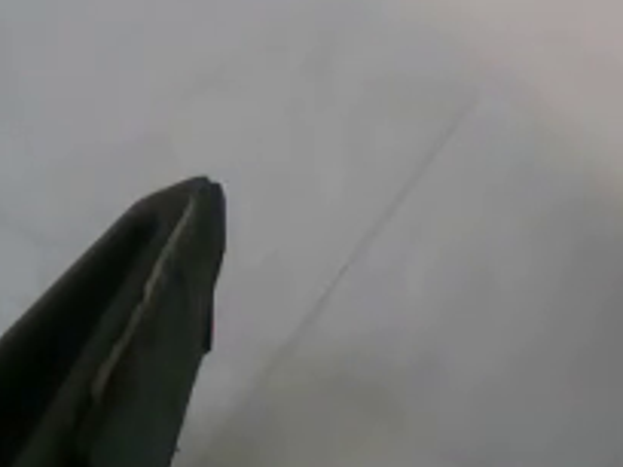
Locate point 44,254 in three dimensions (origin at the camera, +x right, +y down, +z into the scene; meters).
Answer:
(-0.124, 0.010, 0.520)

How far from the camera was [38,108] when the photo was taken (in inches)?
19.13

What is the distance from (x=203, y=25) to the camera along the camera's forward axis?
48.9cm

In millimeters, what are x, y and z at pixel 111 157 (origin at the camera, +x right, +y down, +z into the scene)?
(-91, -37, 504)

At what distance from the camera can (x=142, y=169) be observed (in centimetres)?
51.3

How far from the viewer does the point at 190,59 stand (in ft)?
1.623

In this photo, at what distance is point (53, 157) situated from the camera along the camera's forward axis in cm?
49.8

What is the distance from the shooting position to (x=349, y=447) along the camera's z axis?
70.7 centimetres

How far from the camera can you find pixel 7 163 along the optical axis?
1.619 feet

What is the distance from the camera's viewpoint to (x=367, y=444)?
711 millimetres

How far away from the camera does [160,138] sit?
0.507m
